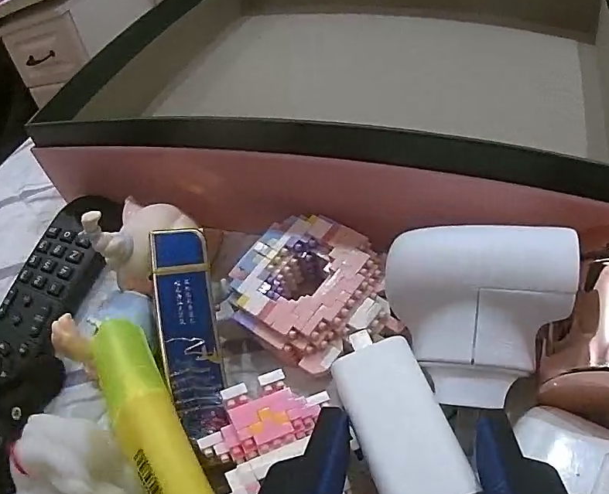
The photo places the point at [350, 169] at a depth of 0.160 m.
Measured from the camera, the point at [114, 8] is 0.949 m away.
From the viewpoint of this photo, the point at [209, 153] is 0.180 m away.
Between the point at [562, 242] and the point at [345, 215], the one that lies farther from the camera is the point at [345, 215].
